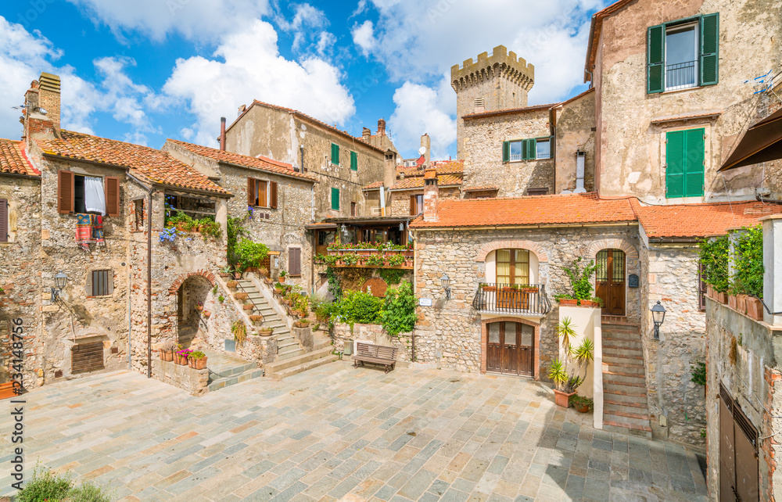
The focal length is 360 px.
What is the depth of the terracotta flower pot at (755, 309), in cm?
386.9
